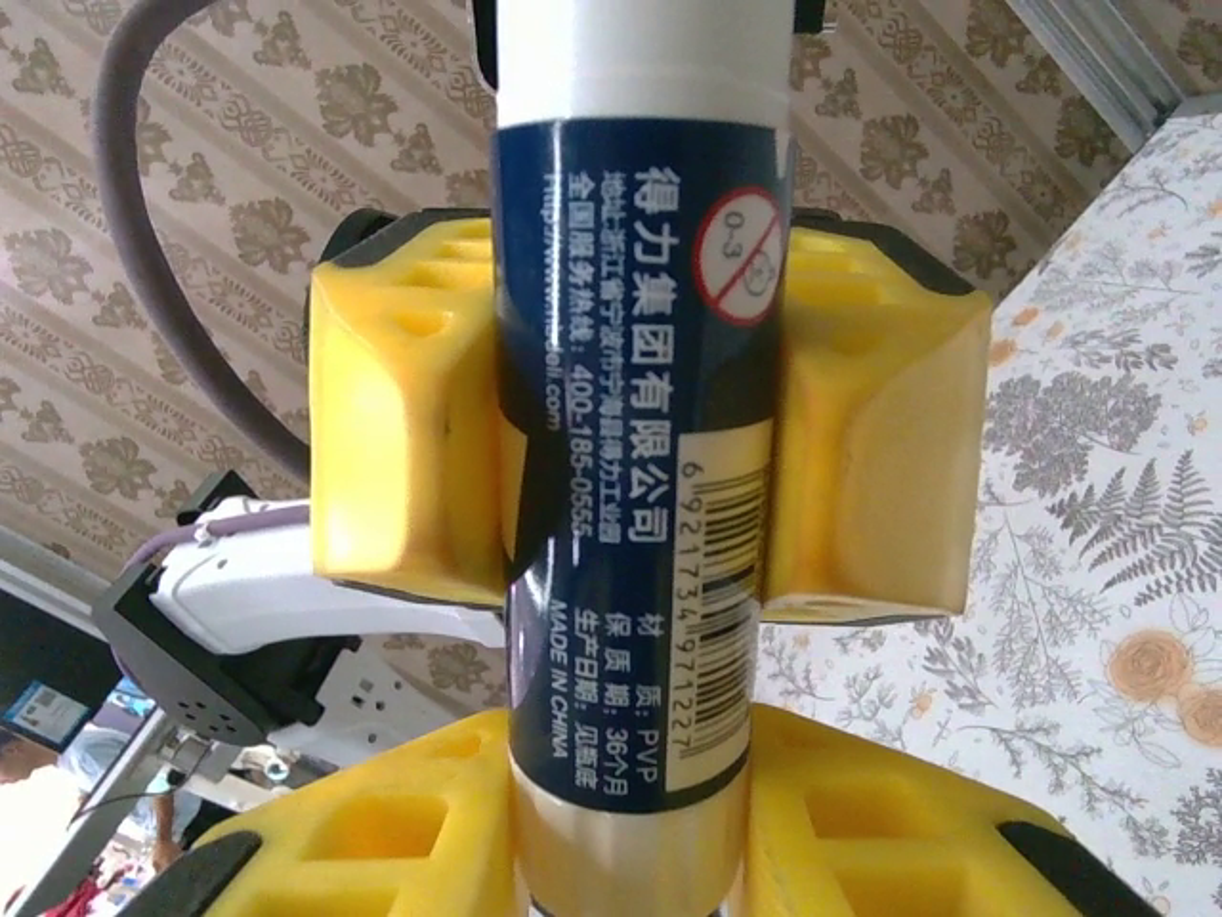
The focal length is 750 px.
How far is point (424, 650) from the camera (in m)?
0.827
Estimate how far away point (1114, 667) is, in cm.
40.5
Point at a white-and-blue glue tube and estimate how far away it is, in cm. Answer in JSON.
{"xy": [642, 109], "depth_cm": 5.1}
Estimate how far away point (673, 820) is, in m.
0.066
